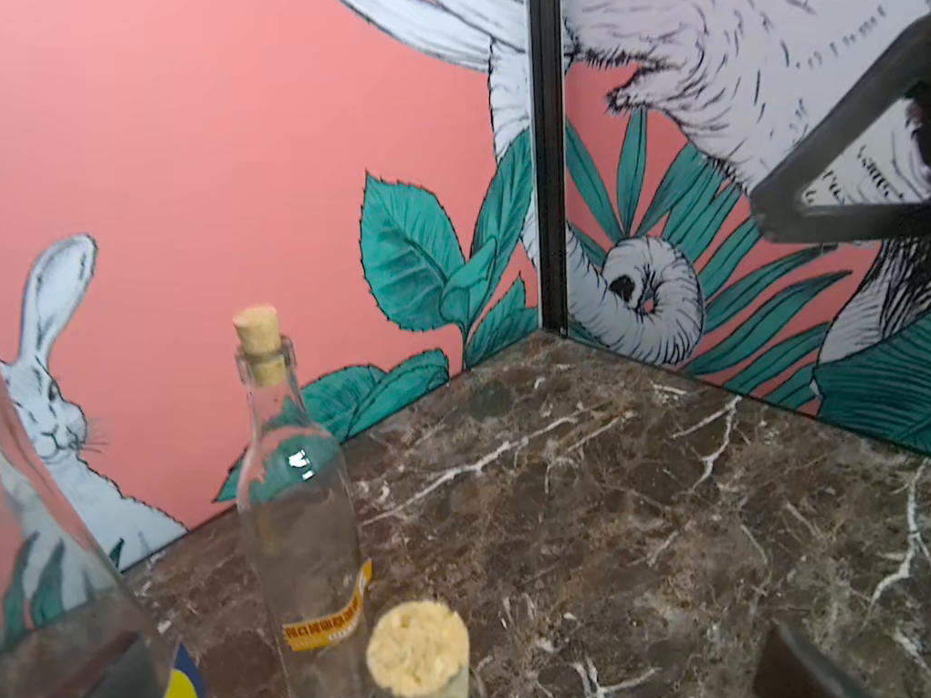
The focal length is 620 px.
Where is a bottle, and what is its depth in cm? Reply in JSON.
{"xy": [292, 494], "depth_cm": 33.2}
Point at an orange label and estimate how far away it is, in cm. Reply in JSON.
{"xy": [310, 635], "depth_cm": 36.0}
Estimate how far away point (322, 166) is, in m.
0.664
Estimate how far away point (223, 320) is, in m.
0.618
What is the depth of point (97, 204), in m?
0.523
